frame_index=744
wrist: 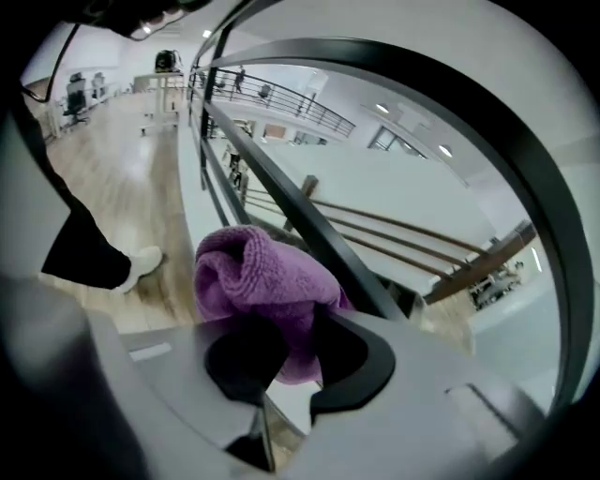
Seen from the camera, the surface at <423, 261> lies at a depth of 43 in.
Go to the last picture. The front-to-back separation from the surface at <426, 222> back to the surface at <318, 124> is 159 in.
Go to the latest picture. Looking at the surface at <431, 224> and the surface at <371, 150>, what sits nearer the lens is the surface at <431, 224>.
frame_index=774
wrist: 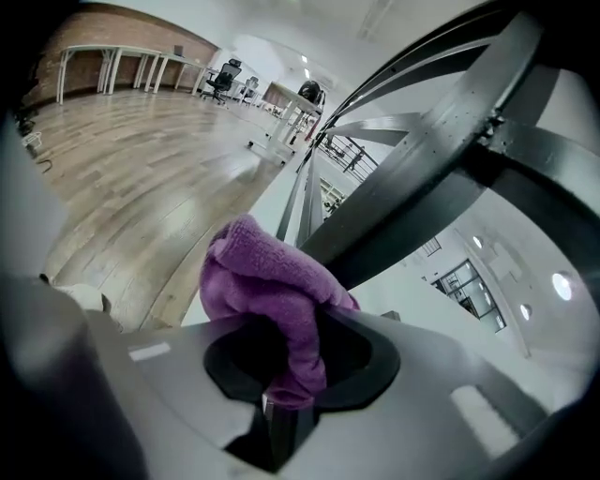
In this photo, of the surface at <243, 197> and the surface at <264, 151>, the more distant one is the surface at <264, 151>.
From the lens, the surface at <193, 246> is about 19 in away.
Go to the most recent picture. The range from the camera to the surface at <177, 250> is 17 in.
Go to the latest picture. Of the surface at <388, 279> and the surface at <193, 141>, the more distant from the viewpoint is the surface at <388, 279>.
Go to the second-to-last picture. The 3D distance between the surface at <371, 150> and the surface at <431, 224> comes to 37 in.
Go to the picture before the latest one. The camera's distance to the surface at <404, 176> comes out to 43 in.
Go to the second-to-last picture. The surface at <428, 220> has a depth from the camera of 40 in.
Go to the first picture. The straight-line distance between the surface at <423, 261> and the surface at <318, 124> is 252 in.
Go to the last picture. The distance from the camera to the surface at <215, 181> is 31 in.
